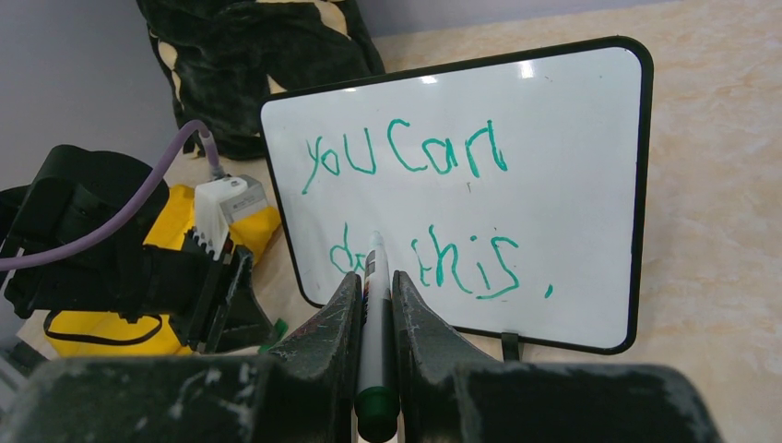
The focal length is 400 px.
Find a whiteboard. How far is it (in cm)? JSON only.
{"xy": [476, 156], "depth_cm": 28.0}
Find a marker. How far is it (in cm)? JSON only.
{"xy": [375, 403], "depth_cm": 8.3}
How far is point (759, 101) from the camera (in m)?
0.39
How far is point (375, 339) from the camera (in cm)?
10.3
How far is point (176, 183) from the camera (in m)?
0.70
